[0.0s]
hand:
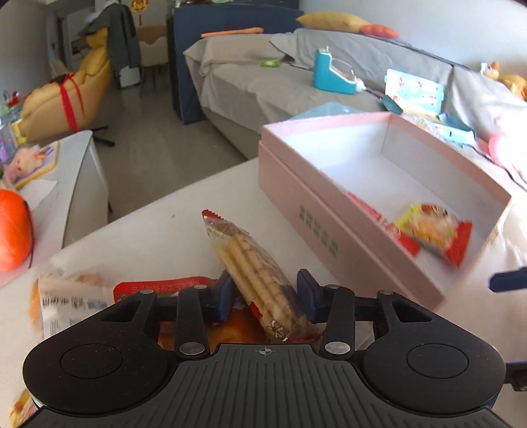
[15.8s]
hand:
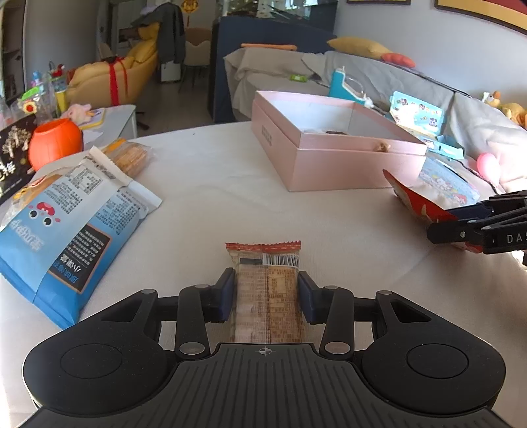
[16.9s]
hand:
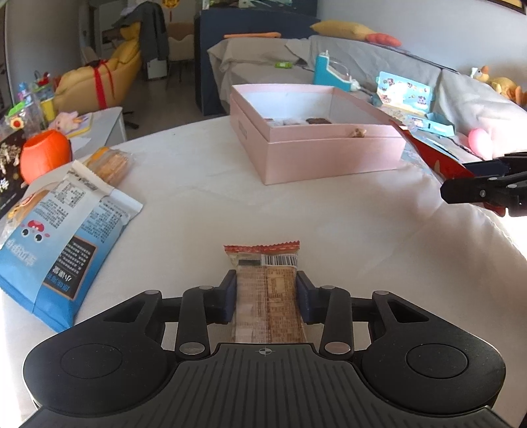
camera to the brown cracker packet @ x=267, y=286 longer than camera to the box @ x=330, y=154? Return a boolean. false
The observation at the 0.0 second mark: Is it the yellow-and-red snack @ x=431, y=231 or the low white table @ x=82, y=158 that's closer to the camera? the yellow-and-red snack
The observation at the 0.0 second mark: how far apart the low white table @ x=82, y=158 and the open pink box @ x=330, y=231 0.719 meters
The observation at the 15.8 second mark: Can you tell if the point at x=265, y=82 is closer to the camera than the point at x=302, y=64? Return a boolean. true
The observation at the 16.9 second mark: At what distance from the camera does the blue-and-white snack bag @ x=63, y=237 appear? 0.149 meters
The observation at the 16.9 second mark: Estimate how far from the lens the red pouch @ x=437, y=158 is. 0.156 meters
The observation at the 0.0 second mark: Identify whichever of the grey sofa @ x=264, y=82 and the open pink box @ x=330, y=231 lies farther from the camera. the grey sofa
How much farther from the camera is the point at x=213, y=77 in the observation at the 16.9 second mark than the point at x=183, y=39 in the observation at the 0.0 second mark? 0.410 meters
